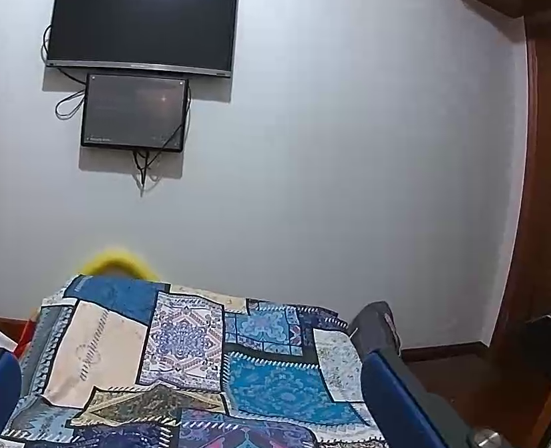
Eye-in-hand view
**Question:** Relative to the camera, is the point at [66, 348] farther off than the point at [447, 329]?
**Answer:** no

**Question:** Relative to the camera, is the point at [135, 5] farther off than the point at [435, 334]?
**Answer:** no

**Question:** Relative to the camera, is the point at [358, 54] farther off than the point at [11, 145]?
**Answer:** yes

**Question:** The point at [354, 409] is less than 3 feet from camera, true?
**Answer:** yes

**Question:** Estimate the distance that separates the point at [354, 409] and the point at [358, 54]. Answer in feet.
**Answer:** Straight line: 4.8 feet.

